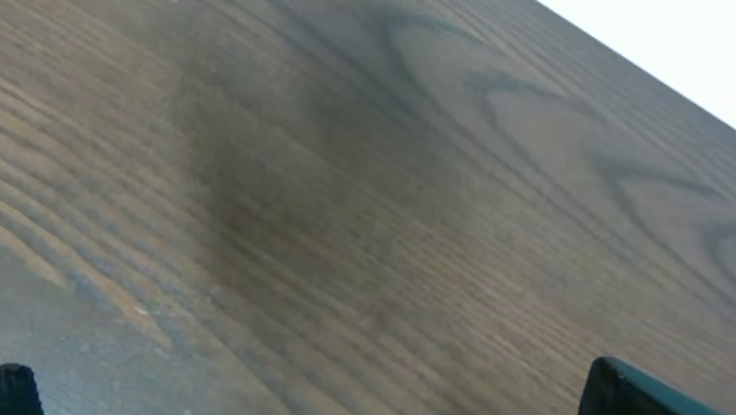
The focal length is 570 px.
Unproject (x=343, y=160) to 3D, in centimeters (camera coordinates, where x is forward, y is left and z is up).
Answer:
(35.2, 1.6, 2.9)

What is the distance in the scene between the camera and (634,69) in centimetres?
45.8

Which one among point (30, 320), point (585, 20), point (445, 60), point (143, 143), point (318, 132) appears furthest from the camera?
point (585, 20)

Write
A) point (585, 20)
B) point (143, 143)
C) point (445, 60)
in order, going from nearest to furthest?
point (143, 143)
point (445, 60)
point (585, 20)

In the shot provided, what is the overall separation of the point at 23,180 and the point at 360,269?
193mm

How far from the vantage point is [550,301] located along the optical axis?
378mm

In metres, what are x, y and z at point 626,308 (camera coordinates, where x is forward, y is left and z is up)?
(0.396, -0.167, -0.066)

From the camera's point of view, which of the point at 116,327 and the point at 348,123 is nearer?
the point at 116,327

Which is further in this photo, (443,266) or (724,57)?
(724,57)

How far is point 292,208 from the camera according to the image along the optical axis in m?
0.33

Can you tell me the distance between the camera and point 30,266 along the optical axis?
0.897 feet

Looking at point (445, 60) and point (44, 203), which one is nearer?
point (44, 203)

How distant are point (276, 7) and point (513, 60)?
0.17m

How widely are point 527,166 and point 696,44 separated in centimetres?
14.3

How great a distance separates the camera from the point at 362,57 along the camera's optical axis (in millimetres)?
378

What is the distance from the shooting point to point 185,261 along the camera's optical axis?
302mm

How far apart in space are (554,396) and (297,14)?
0.29m

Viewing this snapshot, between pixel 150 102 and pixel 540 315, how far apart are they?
271mm

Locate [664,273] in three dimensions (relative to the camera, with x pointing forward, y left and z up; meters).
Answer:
(0.415, -0.200, -0.044)

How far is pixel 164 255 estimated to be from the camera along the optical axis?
29.9cm

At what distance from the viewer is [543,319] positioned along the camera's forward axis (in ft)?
1.22

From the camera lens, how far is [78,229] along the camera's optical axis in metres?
0.29

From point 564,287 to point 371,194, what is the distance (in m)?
0.14
